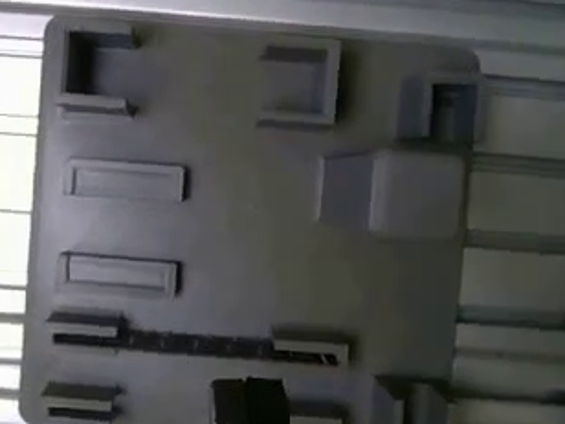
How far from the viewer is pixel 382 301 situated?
374 millimetres

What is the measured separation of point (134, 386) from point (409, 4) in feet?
0.78

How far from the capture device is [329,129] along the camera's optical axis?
0.37 m

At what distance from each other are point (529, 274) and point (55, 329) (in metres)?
0.24

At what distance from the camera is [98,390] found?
35.1 centimetres

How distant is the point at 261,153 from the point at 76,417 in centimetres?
15.7

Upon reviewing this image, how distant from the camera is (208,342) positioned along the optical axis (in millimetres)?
362

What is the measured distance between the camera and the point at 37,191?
0.35 m

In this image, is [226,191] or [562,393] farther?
[562,393]

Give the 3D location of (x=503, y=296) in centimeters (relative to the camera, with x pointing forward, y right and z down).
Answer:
(38.9, 11.2, 4.3)

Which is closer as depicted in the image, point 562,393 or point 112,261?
point 112,261

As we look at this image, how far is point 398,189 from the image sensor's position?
23.1 centimetres

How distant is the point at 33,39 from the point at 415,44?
0.628 ft

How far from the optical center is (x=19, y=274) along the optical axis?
358 mm

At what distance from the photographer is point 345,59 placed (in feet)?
1.20

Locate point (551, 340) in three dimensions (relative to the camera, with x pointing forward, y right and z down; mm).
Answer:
(394, 137, 66)

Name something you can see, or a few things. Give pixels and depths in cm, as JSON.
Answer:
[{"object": "tall post", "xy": [389, 193], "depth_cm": 23.1}]
